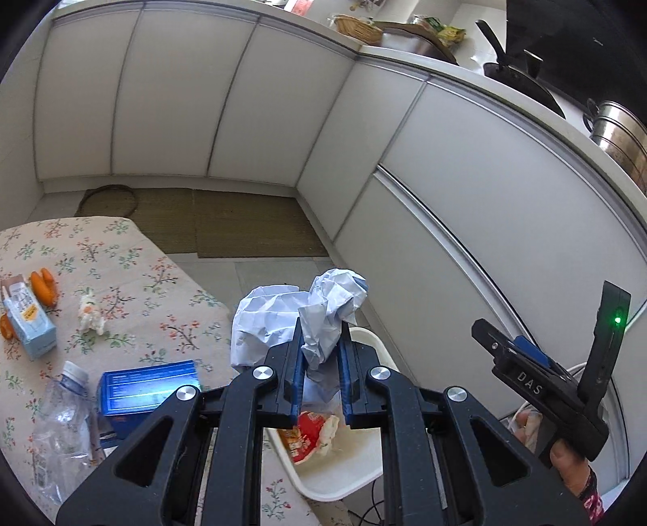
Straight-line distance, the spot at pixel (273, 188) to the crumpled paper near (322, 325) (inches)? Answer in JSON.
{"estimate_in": 41.5}
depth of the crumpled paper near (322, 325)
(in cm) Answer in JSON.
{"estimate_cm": 9.5}
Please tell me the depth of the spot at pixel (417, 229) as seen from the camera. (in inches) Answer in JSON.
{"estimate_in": 22.8}
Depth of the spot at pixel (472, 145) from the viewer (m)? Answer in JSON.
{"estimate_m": 0.436}
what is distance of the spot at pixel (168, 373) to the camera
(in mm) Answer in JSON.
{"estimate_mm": 197}
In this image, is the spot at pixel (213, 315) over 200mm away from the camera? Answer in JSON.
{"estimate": true}
